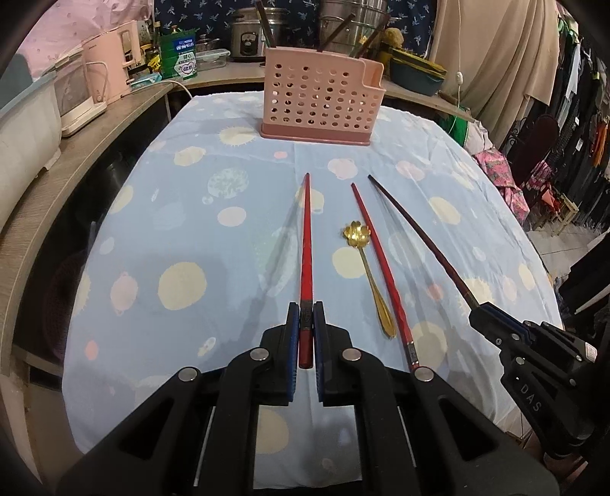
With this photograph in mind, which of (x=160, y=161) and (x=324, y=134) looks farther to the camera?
(x=324, y=134)

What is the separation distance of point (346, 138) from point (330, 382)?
1.191 ft

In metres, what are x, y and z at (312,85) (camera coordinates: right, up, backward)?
(0.010, 0.226, -0.271)

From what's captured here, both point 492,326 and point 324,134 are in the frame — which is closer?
point 492,326

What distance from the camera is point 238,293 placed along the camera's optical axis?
0.186 metres

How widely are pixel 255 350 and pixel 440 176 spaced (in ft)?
1.274

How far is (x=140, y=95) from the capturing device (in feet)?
1.303

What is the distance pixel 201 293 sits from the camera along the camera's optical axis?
0.181 metres

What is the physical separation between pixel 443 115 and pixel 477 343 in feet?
3.209

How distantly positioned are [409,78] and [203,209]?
868 millimetres

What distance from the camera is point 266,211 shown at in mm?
243

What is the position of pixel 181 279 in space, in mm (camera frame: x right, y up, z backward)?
(-109, -28, -186)

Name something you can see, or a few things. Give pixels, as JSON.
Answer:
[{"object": "pink kettle", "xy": [111, 64]}, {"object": "red chopstick", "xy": [305, 244]}]

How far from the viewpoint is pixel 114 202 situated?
0.231 metres

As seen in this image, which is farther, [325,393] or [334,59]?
[334,59]

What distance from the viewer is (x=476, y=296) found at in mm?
209

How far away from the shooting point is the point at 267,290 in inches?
7.57

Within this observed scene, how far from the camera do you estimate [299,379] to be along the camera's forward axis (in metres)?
0.152
